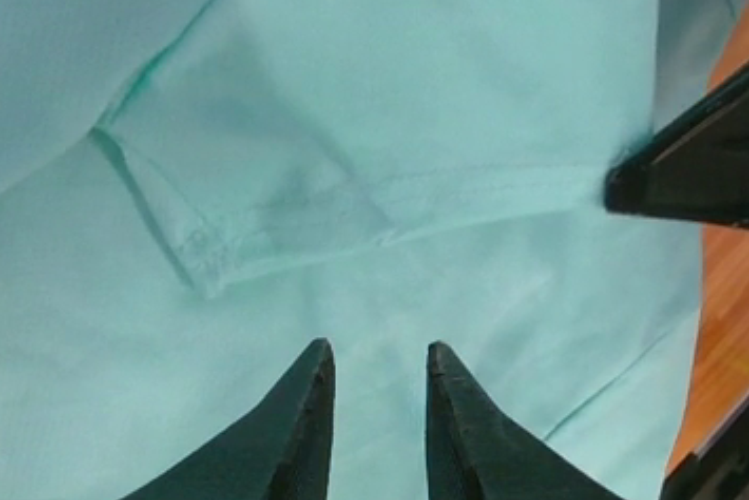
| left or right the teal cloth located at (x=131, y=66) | Left |
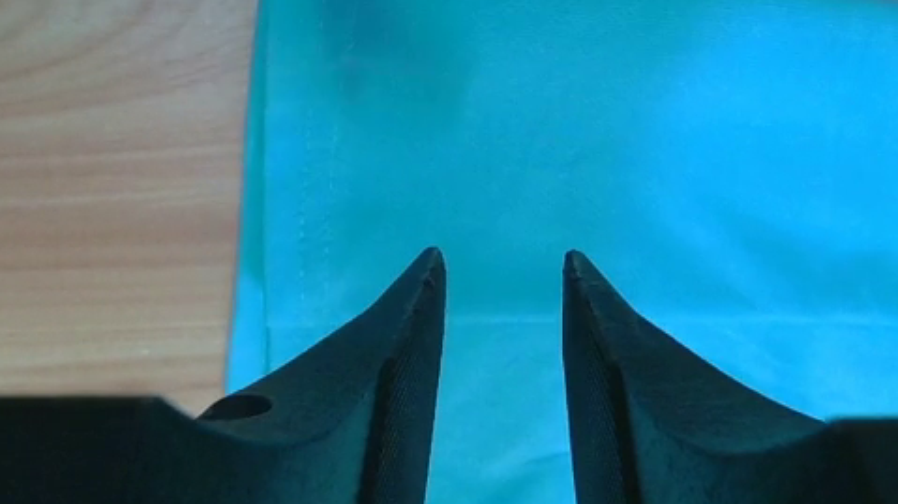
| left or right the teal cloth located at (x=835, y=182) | Right |
